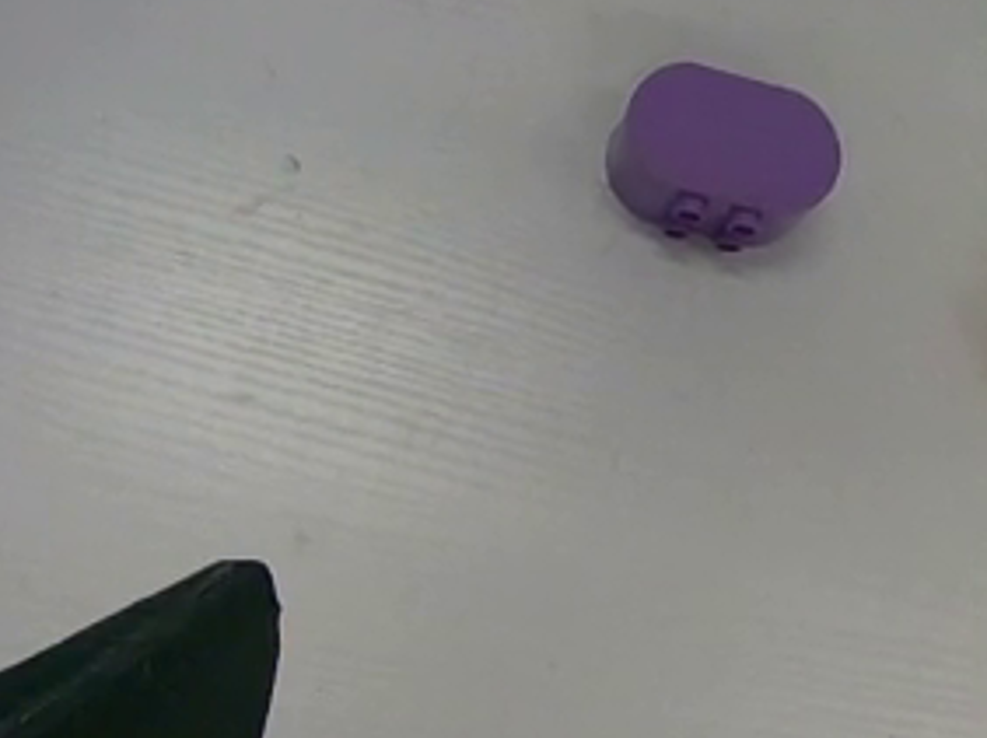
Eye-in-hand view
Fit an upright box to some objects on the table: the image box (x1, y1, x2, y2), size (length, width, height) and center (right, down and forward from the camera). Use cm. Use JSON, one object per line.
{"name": "purple toy block", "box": [606, 63, 840, 252], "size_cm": [6.1, 4.6, 3.3], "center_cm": [6.4, -5.7, 39.6]}

